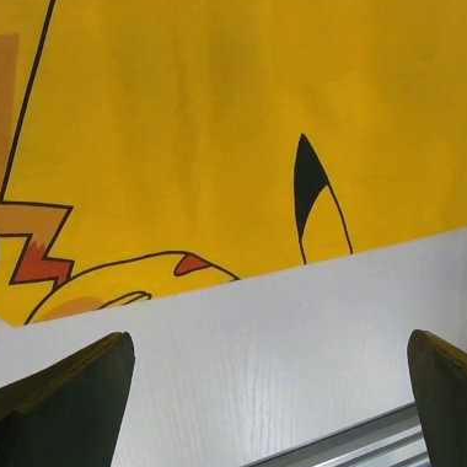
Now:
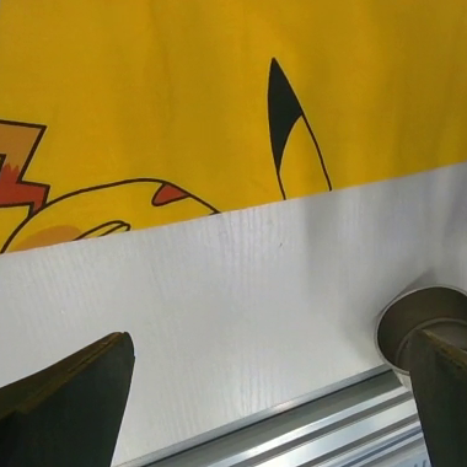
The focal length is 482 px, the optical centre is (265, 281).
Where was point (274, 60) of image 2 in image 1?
[303, 136]
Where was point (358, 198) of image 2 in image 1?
[379, 259]
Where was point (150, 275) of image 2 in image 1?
[169, 339]
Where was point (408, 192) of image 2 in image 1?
[429, 252]
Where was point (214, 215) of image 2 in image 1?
[234, 282]
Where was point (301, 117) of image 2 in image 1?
[327, 187]
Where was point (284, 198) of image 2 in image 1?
[305, 263]
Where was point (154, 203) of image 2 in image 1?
[175, 273]
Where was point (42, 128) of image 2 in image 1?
[69, 208]
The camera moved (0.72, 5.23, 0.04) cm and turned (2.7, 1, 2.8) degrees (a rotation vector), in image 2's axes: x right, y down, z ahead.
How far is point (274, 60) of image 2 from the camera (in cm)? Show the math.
Match in image 1: (303, 136)
Lens distortion: small
With the camera's turn undone = (303, 136) rotated by (-2.7, -1, -2.8) degrees = (288, 159)
Parallax in y = 159 - 60 = 99 px
Pixels from centre = 159 - 281 = -122 px
Depth = (focal length * move down - pixels from centre * move ahead) / parallax = (482 * 5.23 - (-122) * 0.04) / 99 = (2520.86 - (-4.88)) / 99 = 2525.74 / 99 = 25.5 cm
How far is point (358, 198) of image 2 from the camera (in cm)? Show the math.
Match in image 1: (379, 259)
Lens distortion: small
With the camera's turn undone = (379, 259) rotated by (-2.7, -1, -2.8) degrees = (369, 276)
Parallax in y = 276 - 198 = 78 px
Pixels from centre = 276 - 281 = -5 px
Depth = (focal length * move down - pixels from centre * move ahead) / parallax = (482 * 5.23 - (-5) * 0.04) / 78 = (2520.86 - (-0.2)) / 78 = 2521.06 / 78 = 32.3 cm
